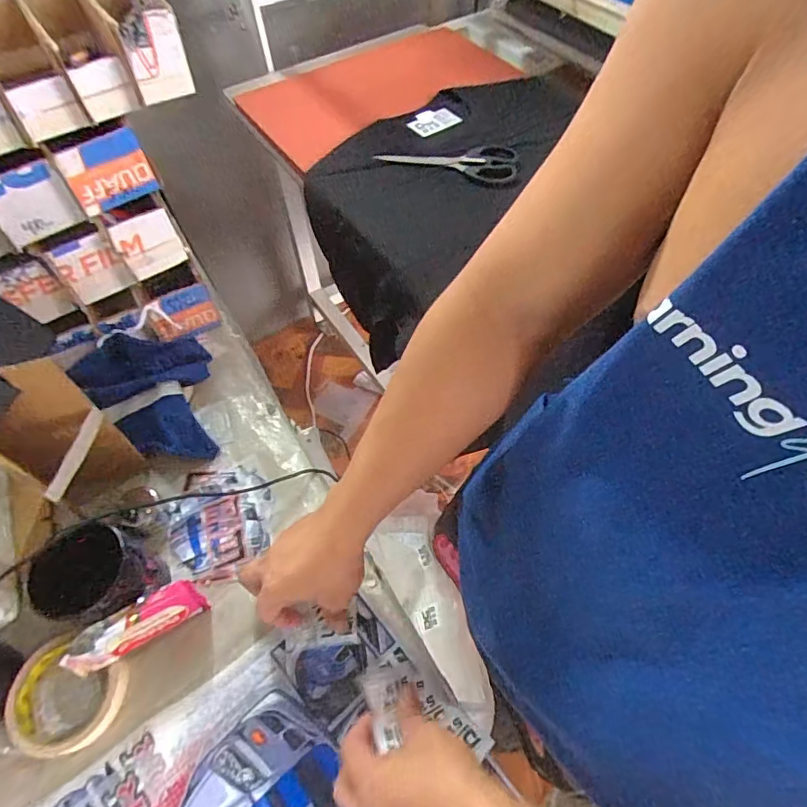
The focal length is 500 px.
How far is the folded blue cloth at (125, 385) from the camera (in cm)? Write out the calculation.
Endpoints: (67, 374), (209, 374)
Physical size ≈ 16.5 cm
Apparent size = 209 − 67 = 142 px
Depth = focal length × physical size / apparent size = 500 × 16.5 / 142 = 58.1 cm
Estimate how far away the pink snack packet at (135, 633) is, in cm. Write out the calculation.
Endpoints: (61, 667), (201, 588)
Physical size ≈ 14.4 cm
Apparent size = √((201 − 61)² + (667 − 588)²) = 161 px
Depth = focal length × physical size / apparent size = 500 × 14.4 / 161 = 44.7 cm
